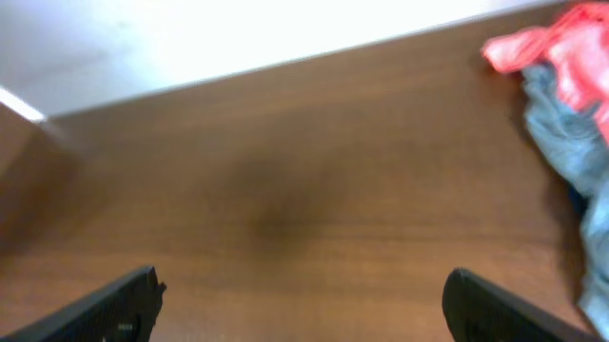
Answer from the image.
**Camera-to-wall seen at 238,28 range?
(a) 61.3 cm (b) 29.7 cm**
(a) 61.3 cm

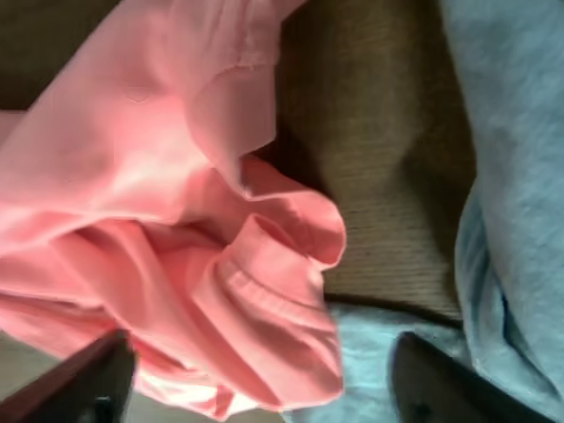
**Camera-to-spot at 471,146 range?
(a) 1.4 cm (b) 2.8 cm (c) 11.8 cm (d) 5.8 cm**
(c) 11.8 cm

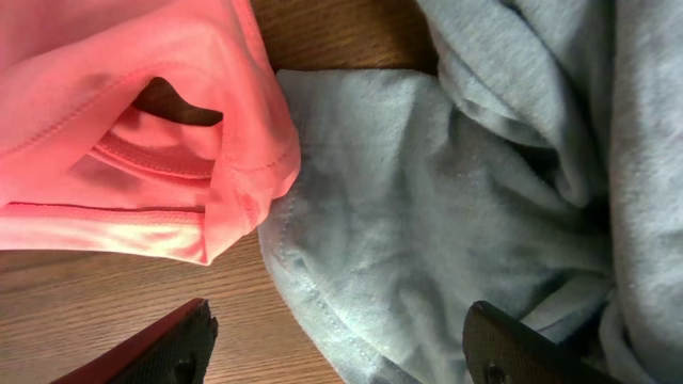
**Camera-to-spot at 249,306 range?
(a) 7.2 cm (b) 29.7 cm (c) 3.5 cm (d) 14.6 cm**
(d) 14.6 cm

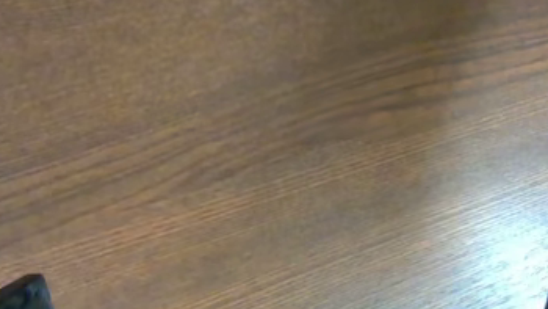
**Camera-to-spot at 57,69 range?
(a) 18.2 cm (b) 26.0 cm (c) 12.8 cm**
(b) 26.0 cm

